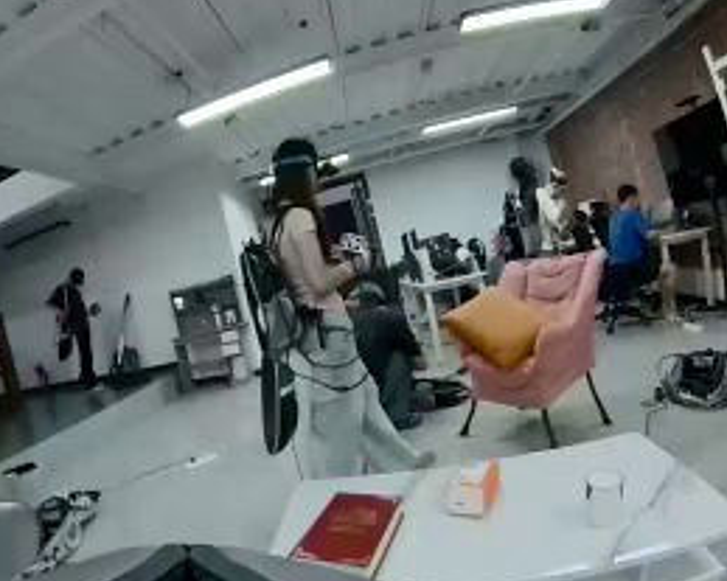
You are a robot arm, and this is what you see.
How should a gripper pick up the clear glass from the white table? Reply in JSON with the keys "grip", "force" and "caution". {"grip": "close on opposite sides of the glass", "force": "gentle but firm enough not to slip", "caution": "keep it upright and avoid knocking it, as it may break"}
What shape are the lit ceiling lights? They are long, straight, narrow strips.
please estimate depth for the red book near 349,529 2.8 ft
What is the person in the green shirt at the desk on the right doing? The shirt is blue; they're sitting at the desk.
